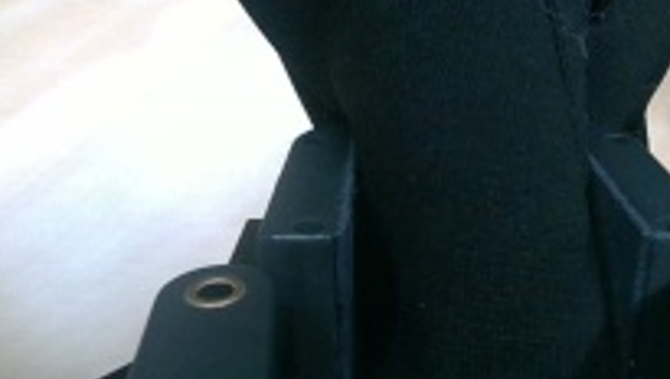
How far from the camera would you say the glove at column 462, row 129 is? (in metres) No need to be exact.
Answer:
0.09 m
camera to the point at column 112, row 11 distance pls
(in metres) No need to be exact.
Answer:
0.33 m
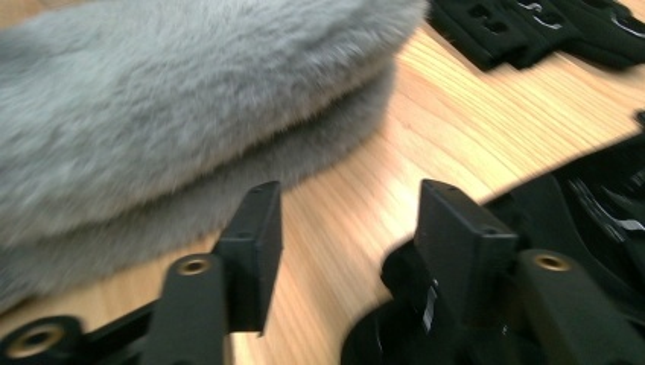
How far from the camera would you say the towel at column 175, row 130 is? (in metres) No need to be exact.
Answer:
0.11 m
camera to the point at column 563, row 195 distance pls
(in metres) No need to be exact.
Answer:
0.13 m
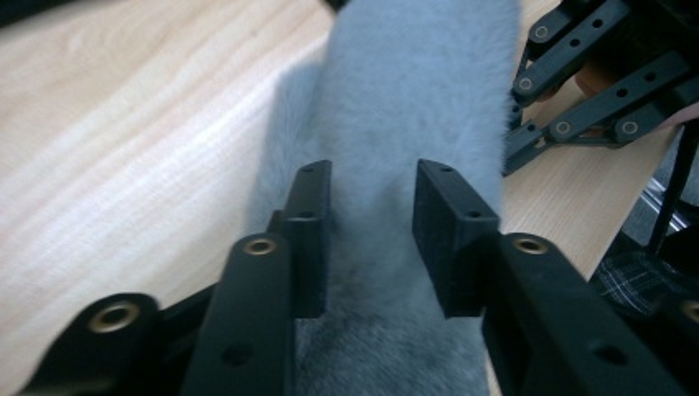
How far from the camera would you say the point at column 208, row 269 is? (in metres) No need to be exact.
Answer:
0.16 m
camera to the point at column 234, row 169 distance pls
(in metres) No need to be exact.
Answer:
0.18 m
